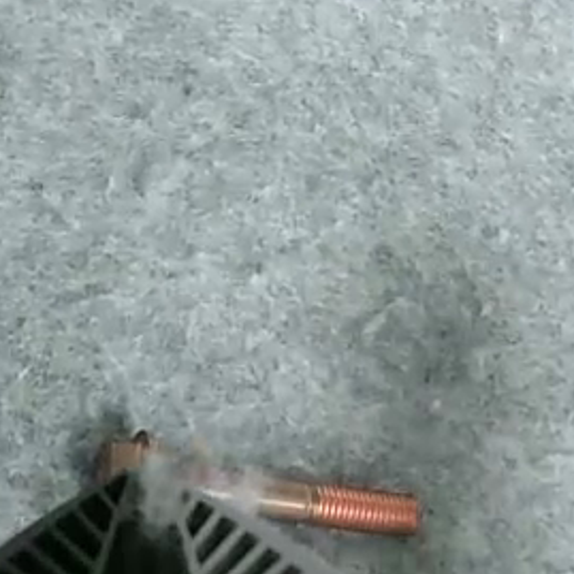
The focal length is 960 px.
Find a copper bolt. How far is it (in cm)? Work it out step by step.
Position in the image: (385, 513)
Edge pixels: (103, 452), (417, 521)
Apparent size = sqrt((417 - 103)**2 + (521 - 452)**2) = 321 px
True size ~ 7.2 cm
Distance = focal length * true size / apparent size = 960 * 7.2 / 321 = 21.5 cm
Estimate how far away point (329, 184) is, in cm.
24.9
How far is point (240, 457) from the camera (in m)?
0.213
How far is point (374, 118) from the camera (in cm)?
26.2
